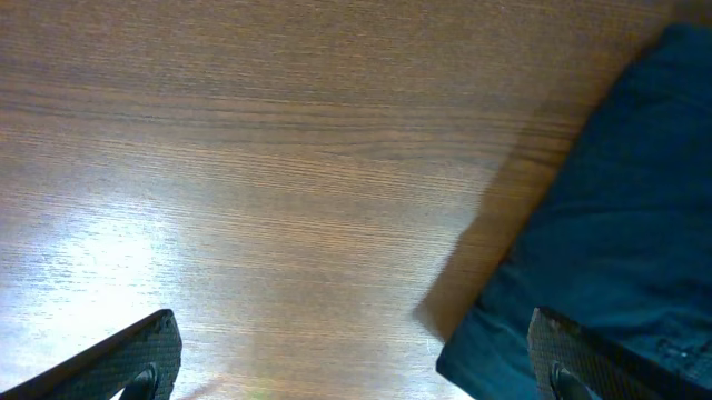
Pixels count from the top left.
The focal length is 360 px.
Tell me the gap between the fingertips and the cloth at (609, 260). Around 8.0 inches.
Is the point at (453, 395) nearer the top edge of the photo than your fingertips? No.
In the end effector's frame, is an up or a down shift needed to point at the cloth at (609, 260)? Down.
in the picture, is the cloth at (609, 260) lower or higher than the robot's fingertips Higher.
